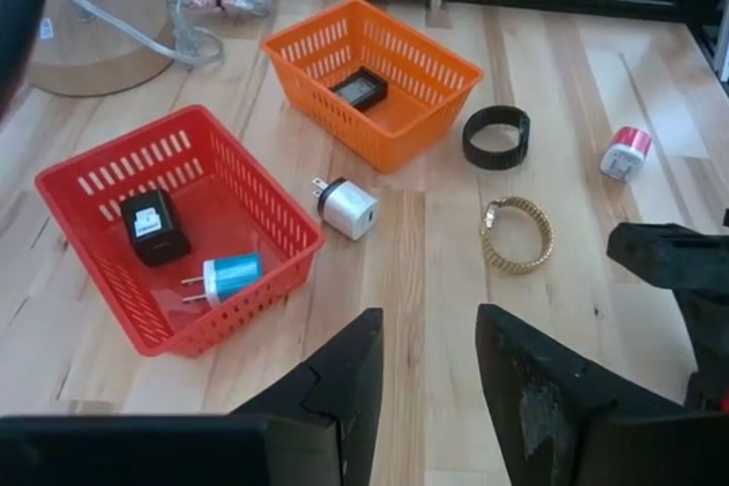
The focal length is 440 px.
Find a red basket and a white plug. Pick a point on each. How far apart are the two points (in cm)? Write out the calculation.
Red basket: pixel (95, 189), depth ≈ 29.0 cm
White plug: pixel (348, 209), depth ≈ 30.3 cm
Gap across the image ≈ 17.0 cm
Depth gap = 30.3 - 29.0 = 1.3 cm
Distance = √(gap across the image² + depth gap²) = √(17.0² + 1.3²) = 17.0 cm
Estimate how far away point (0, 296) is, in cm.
28.2
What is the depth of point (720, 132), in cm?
41.9
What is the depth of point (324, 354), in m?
0.077
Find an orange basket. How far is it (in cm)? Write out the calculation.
Location: (405, 68)
Edge pixels: (284, 30), (448, 131)
Span in pixels = √((448 - 284)² + (131 - 30)²) = 193 px
True span ≈ 16.1 cm
Depth = focal length · true span / span in pixels = 440 · 16.1 / 193 = 36.7 cm
